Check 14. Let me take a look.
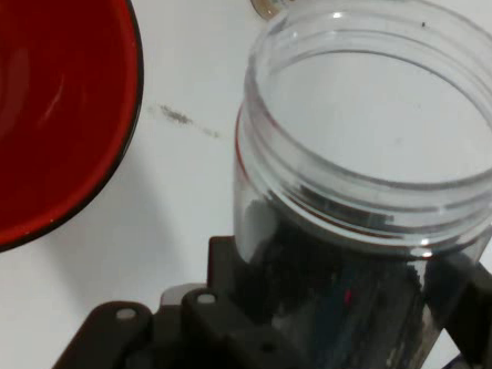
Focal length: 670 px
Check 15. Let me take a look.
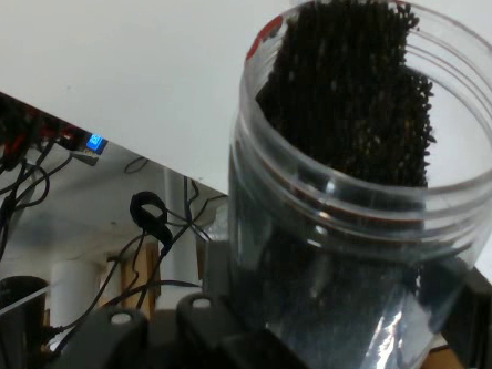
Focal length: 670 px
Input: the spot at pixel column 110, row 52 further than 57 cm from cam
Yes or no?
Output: No.
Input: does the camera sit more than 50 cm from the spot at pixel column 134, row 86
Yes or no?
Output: No.
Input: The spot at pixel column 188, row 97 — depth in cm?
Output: Approx. 40.8 cm.
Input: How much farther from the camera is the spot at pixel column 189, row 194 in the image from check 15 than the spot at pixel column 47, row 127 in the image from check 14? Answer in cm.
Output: 61.2 cm.
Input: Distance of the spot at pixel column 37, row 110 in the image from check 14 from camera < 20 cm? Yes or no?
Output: No.
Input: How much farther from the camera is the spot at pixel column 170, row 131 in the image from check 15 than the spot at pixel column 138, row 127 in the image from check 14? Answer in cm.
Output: 7.9 cm.
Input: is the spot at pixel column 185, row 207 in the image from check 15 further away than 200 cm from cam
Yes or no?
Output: No.
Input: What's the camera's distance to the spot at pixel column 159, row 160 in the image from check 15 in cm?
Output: Approx. 47.3 cm.
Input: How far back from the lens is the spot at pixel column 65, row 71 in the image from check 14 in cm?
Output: Approx. 31.0 cm.
